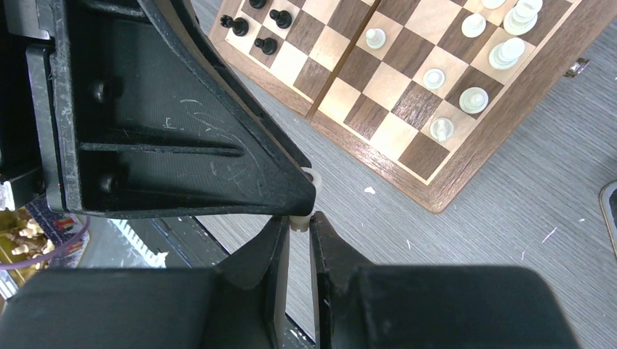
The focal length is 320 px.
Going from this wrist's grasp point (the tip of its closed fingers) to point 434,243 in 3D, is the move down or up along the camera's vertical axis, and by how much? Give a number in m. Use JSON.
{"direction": "down", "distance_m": 0.045}

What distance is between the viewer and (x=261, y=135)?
11.0 cm

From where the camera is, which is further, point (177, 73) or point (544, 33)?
point (544, 33)

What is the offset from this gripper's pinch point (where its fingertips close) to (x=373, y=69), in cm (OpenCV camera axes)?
(6.2, -11.1, 11.8)

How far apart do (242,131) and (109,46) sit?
0.046m

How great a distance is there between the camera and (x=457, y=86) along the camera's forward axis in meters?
0.245

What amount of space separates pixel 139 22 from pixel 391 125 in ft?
0.712

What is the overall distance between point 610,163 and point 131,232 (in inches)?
22.24

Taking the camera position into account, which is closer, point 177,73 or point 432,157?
point 177,73

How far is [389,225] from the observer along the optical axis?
0.315 metres

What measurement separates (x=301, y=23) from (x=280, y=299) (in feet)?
0.857

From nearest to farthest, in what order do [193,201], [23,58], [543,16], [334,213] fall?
1. [23,58]
2. [193,201]
3. [543,16]
4. [334,213]

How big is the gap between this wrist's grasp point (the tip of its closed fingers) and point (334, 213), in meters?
0.193

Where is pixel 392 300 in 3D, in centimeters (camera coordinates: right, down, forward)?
(0.9, 1.2, 3.2)

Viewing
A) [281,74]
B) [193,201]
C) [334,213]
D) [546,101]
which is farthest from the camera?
[334,213]

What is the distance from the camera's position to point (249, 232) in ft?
1.283

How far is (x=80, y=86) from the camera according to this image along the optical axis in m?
0.086

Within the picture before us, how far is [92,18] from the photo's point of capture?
0.086m

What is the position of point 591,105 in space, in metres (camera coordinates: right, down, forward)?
(0.214, -0.055, 0.232)

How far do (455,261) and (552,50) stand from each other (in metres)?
0.187

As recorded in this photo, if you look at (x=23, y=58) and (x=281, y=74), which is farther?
(x=281, y=74)

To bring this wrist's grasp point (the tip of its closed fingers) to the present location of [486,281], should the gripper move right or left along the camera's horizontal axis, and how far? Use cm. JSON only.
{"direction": "right", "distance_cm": 2.2}

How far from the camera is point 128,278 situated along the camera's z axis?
0.033 m

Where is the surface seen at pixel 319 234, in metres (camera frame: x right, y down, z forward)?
(0.005, 0.019, 0.107)

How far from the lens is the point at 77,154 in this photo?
0.090 meters

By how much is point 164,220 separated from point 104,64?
39.5 centimetres

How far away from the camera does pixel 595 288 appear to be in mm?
253
